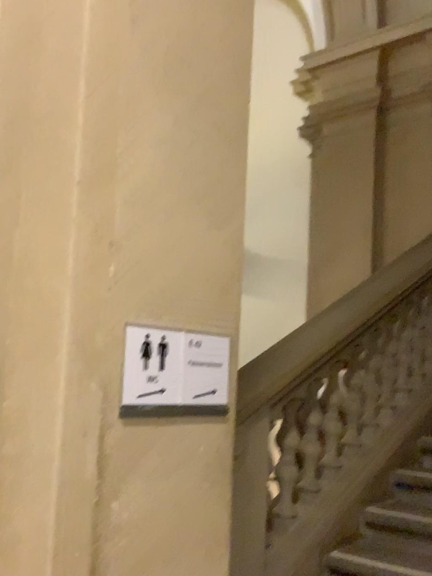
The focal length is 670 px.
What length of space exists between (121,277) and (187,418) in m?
0.45

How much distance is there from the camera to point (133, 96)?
1.81m

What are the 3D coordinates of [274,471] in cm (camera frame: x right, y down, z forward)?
(26, 82, 296)

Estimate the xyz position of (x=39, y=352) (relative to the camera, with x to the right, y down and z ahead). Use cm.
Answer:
(-45, 17, 172)

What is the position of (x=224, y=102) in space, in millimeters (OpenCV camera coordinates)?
(27, -576, 2099)

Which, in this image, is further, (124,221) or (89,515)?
(124,221)

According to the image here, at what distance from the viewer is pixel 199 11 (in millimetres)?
2037

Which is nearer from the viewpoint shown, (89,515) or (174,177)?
(89,515)

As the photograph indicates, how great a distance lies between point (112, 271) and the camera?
1728 millimetres

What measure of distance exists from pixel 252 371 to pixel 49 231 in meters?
1.46

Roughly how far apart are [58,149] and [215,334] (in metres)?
0.69

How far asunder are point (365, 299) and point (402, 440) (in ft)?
2.65

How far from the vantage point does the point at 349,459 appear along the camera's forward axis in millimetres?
3500

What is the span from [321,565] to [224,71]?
217 centimetres

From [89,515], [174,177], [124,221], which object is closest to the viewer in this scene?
[89,515]

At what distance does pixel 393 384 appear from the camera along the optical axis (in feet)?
13.2

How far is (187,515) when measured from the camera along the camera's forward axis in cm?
188

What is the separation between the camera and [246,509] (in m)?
2.67

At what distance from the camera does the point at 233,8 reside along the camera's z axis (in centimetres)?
216

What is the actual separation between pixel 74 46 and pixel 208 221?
61cm

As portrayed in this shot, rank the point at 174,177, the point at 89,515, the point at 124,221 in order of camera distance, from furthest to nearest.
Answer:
the point at 174,177 > the point at 124,221 > the point at 89,515

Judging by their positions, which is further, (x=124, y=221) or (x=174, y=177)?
(x=174, y=177)

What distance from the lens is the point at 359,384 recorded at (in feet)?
12.2
